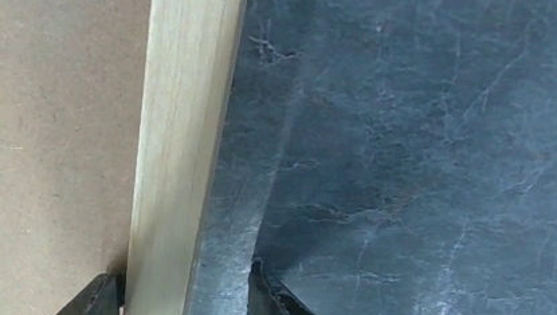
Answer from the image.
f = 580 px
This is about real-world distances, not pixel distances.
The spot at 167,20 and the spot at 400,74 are 4.7 centimetres apart.
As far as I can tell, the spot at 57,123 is 12.4 centimetres from the camera.
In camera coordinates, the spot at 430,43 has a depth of 11.8 centimetres.
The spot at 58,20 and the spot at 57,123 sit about 2.3 centimetres from each other.
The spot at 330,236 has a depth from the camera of 14.3 centimetres.
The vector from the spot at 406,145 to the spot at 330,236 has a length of 2.9 centimetres.
